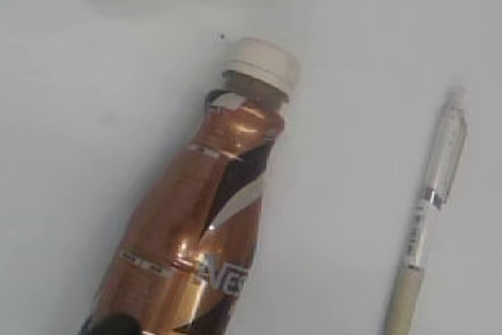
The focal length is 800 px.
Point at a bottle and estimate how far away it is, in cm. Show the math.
Pixel: (179, 269)
Opposite edges: (143, 200), (255, 247)
Apparent size = √((255 − 143)² + (247 − 200)²) = 121 px
True size ≈ 5.2 cm
Distance from the camera = focal length × true size ÷ apparent size = 800 × 5.2 ÷ 121 = 34.4 cm
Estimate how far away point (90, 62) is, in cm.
37.3
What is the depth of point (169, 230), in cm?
33.1
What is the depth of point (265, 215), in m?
0.392
